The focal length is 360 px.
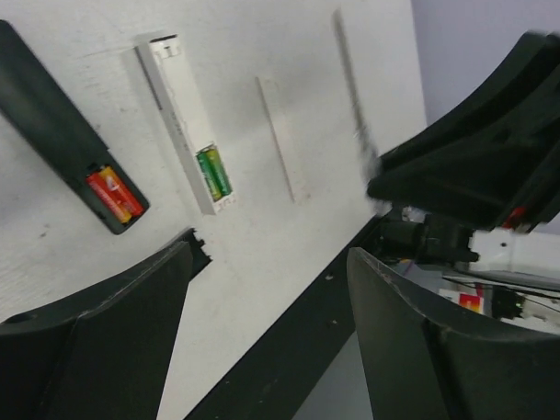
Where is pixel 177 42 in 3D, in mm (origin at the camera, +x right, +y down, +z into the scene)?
(-81, -132, 284)

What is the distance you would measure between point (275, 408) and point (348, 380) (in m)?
0.165

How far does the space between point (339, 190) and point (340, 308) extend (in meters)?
0.172

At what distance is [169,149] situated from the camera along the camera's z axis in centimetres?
31.0

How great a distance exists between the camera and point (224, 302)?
1.198 feet

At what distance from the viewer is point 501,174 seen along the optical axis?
20.6cm

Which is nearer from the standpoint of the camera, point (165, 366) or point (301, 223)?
point (165, 366)

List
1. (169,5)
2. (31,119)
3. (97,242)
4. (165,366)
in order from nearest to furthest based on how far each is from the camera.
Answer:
(165,366) < (31,119) < (97,242) < (169,5)

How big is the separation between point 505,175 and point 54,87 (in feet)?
0.926

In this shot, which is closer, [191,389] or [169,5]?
[169,5]

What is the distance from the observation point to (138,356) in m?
0.097

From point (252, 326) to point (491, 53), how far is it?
63.1 cm

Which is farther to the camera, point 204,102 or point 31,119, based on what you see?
point 204,102

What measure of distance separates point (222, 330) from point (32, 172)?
223 mm

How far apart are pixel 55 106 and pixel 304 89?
284 mm

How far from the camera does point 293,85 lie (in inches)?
16.76

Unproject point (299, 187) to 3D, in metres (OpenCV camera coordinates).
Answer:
(0.024, -0.027, 0.443)

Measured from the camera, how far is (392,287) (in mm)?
97

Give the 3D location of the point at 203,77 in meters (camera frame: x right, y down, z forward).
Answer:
(-0.070, -0.121, 0.331)

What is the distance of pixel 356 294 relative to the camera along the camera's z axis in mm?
129

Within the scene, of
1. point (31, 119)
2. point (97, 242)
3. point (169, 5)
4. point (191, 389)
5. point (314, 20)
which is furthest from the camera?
point (314, 20)

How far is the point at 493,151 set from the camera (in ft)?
0.632

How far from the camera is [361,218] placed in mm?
562
